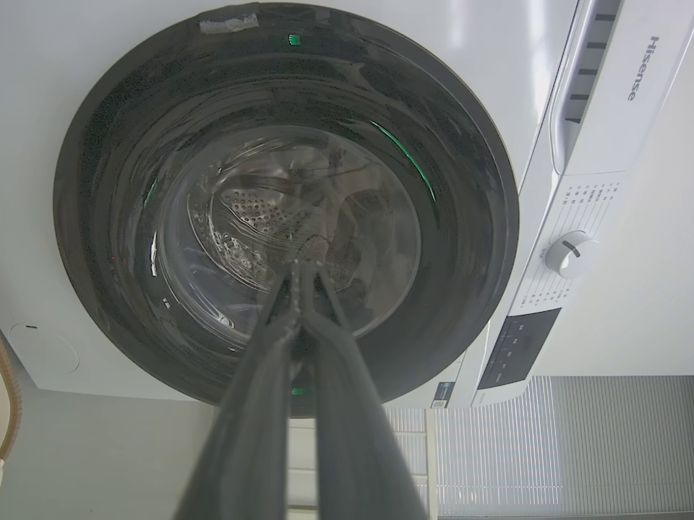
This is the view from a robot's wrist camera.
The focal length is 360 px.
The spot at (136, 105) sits 12 inches from the camera.
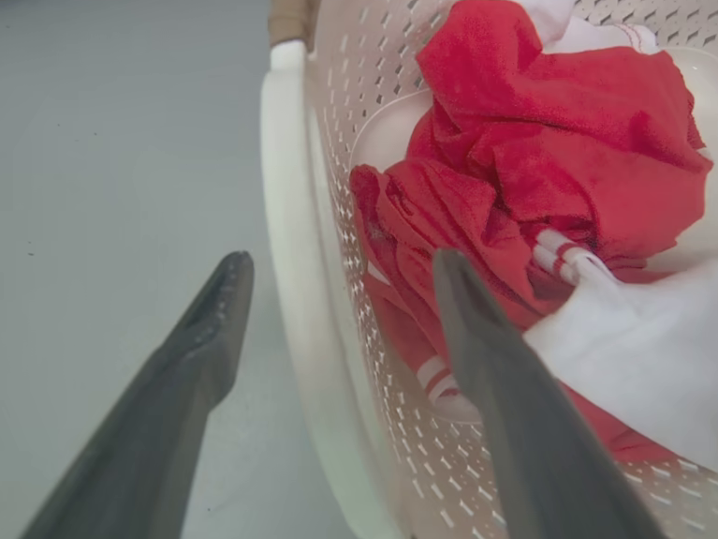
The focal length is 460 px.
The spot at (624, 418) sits 8 inches from the camera.
